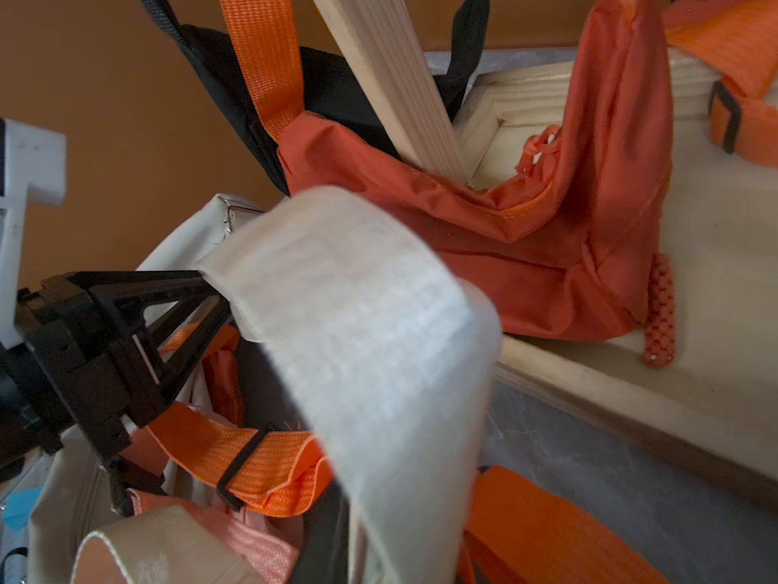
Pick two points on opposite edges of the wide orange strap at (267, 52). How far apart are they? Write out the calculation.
Physical span ≈ 3.7 cm
Endpoints: (238, 61), (298, 43)
Apparent span = √((298 - 238)² + (61 - 43)²) = 63 px
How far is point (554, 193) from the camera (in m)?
0.203
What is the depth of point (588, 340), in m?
0.210
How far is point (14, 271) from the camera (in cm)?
15.0
